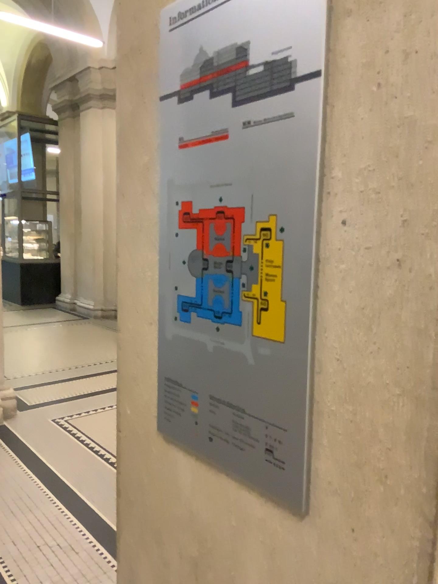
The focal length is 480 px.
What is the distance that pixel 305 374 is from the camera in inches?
29.8

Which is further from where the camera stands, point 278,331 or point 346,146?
point 278,331

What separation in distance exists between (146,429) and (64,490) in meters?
2.22

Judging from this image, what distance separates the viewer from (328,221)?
2.38 ft

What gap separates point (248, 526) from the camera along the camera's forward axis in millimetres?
896

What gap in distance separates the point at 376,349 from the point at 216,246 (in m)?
0.36

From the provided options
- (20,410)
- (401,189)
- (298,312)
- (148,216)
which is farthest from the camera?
(20,410)

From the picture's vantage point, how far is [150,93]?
107cm

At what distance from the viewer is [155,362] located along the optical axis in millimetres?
1089

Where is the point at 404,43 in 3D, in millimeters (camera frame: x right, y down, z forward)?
(238, -311, 618)

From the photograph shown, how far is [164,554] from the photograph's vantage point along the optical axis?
1.12 metres

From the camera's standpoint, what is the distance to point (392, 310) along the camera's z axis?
65 centimetres

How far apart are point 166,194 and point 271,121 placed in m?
0.31

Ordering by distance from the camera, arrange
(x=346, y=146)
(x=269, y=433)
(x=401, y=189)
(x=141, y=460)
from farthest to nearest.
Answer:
(x=141, y=460)
(x=269, y=433)
(x=346, y=146)
(x=401, y=189)

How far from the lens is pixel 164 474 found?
43.4 inches

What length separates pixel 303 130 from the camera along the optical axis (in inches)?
28.8

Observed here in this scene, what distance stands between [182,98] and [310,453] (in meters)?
0.70

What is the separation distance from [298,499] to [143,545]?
0.58 metres

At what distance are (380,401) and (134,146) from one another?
786 millimetres

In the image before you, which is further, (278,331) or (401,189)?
(278,331)

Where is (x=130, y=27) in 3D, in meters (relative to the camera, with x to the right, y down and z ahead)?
(-0.21, -0.60, 1.12)

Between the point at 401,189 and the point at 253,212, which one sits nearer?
the point at 401,189

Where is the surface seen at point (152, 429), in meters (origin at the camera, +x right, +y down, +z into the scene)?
(-0.15, 0.33, 1.12)
